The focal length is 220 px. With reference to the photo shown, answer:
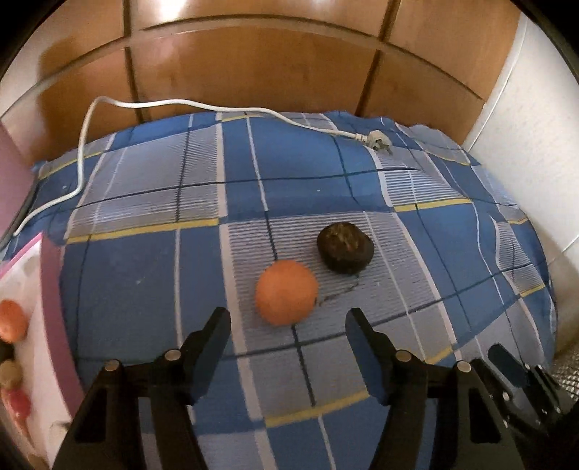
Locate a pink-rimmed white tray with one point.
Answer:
(43, 325)

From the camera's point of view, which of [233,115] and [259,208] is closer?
[259,208]

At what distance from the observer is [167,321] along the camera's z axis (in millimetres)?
129

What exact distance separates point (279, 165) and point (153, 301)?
17.7cm

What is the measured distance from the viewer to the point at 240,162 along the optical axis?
0.717 ft

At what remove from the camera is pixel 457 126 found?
0.379 meters

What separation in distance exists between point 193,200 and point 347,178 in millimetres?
158

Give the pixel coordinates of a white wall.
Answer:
(525, 127)

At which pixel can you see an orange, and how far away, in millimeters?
(287,292), 121 millimeters

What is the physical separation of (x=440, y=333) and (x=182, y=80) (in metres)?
0.436

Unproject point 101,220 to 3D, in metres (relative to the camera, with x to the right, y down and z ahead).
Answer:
(-0.178, -0.030, 0.156)

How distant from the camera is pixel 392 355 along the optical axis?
2.72 inches

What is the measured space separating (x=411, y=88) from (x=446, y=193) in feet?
0.867

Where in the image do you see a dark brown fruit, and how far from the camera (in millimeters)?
(344, 252), 156 millimeters

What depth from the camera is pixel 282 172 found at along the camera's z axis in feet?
0.716

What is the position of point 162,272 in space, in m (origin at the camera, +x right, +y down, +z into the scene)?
(-0.093, 0.015, 0.146)

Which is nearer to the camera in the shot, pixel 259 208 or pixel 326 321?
pixel 326 321

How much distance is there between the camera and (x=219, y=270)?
155 mm

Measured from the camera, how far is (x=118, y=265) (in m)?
0.140

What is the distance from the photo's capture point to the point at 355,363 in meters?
0.132

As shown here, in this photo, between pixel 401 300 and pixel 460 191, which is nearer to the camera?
pixel 401 300
